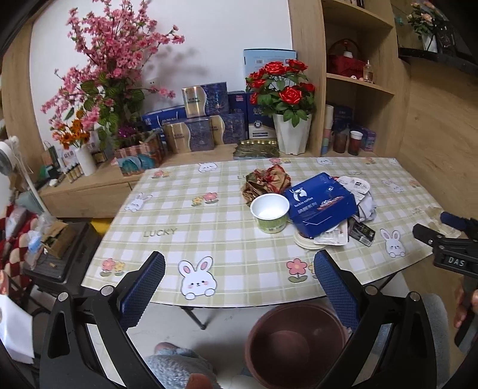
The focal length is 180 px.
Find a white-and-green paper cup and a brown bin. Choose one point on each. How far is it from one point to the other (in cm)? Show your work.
White-and-green paper cup: pixel (269, 212), depth ≈ 43.0 cm
Brown bin: pixel (294, 343), depth ≈ 48.6 cm
Gap in the image plane ≈ 50.4 cm
Depth gap = 48.6 - 43.0 = 5.6 cm
Total distance = √(gap in the image plane² + depth gap²) = √(50.4² + 5.6²) = 50.7 cm
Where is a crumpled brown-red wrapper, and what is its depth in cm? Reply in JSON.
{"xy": [265, 182], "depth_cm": 50.3}
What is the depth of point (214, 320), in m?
0.66
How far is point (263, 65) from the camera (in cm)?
74.0
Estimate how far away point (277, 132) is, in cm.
75.8
